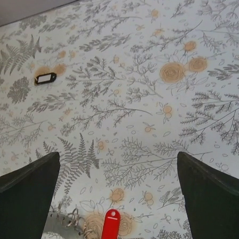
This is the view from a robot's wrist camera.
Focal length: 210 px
Operator: In the photo, does the black-tagged key at pixel (46, 79) appear to the left of the hand?
Robot: yes
Operator: what's the side-to-side gap from the fingers to the red key at pixel (111, 227)
Robot: left by 1.0 cm
Operator: Going 15 cm along the direction the fingers point: short of the black-tagged key at pixel (46, 79) still?
Robot: yes
